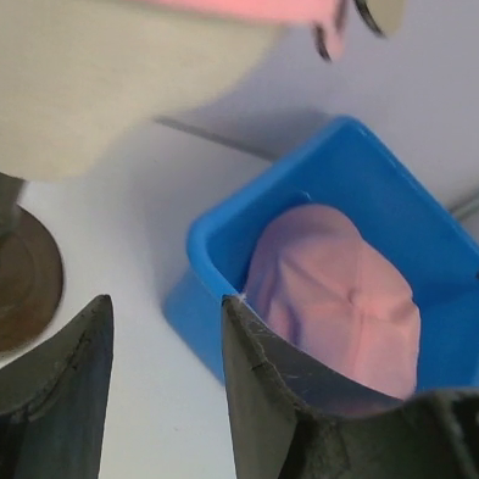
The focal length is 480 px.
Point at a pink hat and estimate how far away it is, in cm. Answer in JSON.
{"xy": [324, 291], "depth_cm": 42.9}
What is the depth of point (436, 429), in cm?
3.4
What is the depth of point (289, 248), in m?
0.481
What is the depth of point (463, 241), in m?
0.604
